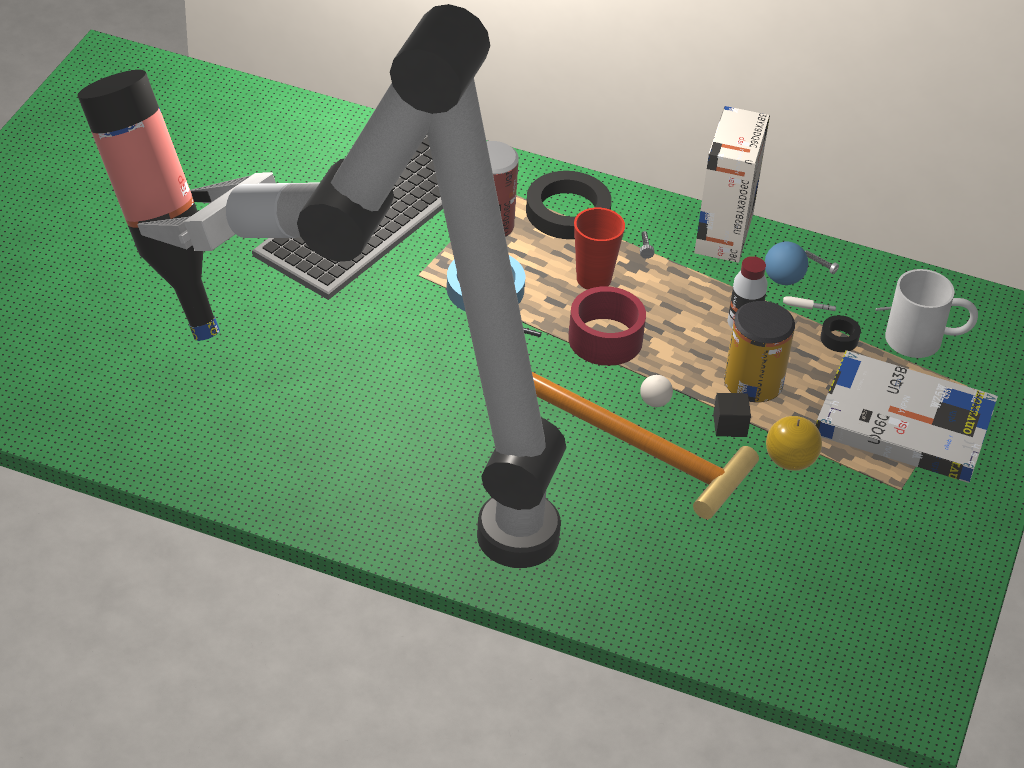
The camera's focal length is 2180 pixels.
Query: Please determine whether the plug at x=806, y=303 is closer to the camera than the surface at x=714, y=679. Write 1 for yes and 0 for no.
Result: 0
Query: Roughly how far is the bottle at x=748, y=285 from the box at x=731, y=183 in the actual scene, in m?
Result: Around 0.15 meters
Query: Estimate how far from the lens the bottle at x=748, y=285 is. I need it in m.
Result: Around 2.73 meters
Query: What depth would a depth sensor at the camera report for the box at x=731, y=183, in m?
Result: Around 2.79 meters
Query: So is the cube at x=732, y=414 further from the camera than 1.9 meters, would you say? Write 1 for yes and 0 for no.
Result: 1
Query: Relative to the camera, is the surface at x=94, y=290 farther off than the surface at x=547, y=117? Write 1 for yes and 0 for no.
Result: 0
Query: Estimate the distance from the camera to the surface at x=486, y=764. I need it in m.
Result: Around 3.10 meters
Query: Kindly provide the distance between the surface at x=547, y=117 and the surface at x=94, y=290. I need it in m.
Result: Around 0.88 meters
